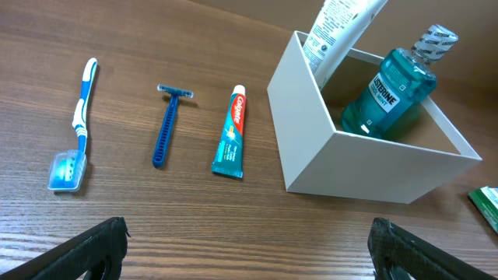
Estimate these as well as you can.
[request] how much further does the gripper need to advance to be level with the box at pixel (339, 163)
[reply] 14.3 cm
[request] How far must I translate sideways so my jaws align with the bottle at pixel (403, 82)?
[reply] Right by 18.8 cm
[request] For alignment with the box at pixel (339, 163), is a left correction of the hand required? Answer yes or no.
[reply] No
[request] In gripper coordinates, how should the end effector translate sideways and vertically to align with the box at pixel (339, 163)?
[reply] Right by 8.9 cm and down by 5.8 cm
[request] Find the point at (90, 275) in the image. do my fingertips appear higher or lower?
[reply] Higher
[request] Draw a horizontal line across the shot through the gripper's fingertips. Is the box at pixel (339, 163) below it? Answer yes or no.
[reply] No
